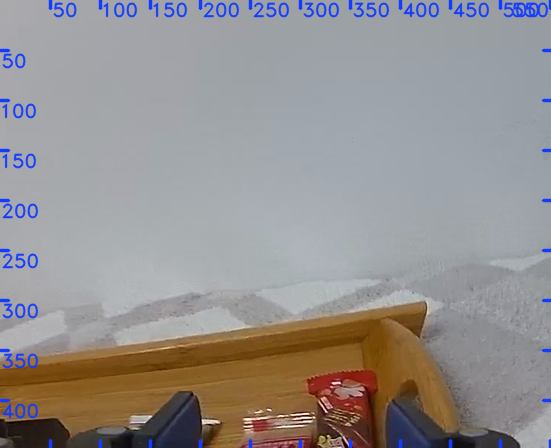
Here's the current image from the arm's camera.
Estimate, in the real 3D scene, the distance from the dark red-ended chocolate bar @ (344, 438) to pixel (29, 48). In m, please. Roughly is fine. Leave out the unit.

0.44

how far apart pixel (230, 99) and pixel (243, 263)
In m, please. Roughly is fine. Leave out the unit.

0.15

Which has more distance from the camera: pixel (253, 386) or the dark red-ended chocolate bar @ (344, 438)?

pixel (253, 386)

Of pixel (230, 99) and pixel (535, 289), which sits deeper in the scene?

pixel (230, 99)

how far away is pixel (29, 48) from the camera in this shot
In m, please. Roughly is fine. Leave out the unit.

0.47

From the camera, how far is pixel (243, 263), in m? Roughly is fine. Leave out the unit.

0.52

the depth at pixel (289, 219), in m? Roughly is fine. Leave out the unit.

0.49

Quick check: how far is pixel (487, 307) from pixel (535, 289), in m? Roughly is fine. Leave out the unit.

0.05

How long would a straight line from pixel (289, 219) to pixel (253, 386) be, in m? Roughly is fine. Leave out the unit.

0.21

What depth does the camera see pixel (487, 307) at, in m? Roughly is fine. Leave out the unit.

0.36

